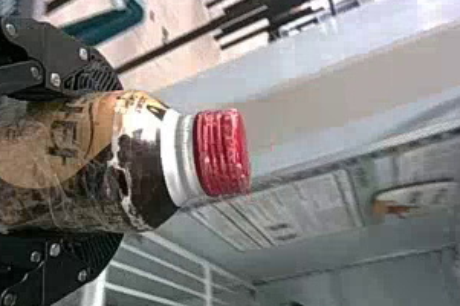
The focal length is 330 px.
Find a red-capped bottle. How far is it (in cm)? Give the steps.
Location: (93, 162)
Opposite edges: (103, 94), (103, 230)
Size in pixels = 230 − 94 = 136 px
True size ≈ 5.3 cm
Distance = focal length × true size / size in pixels = 330 × 5.3 / 136 = 12.9 cm
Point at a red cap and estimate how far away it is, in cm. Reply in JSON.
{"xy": [222, 159], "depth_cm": 11.9}
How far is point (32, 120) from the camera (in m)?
0.131
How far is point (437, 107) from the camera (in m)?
0.203
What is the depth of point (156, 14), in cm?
246.4
